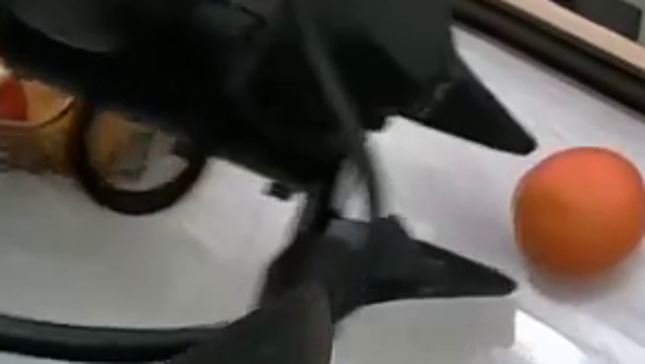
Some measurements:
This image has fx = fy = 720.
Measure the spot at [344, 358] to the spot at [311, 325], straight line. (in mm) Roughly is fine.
358
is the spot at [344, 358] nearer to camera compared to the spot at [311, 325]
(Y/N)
N
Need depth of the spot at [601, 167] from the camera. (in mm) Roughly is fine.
375
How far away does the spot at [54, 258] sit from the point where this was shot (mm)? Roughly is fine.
537
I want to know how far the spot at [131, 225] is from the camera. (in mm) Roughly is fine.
529
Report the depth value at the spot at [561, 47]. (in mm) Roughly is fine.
469
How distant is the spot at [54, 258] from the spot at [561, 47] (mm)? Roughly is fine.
376
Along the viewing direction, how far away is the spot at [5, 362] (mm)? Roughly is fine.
513
